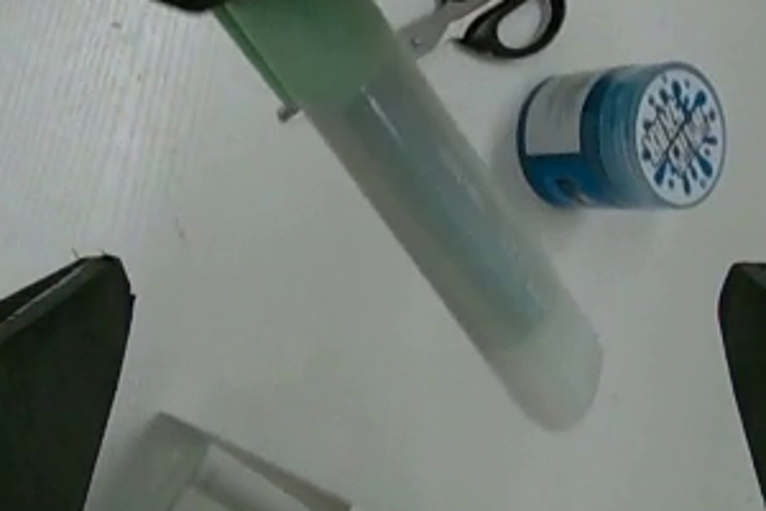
If the round blue tin at (621,139) were shoved to the right across the picture, would it head toward the edge or the middle? Answer: the edge
For someone standing in front of the camera and facing it, is the round blue tin at (621,139) to their left or right? Answer: left
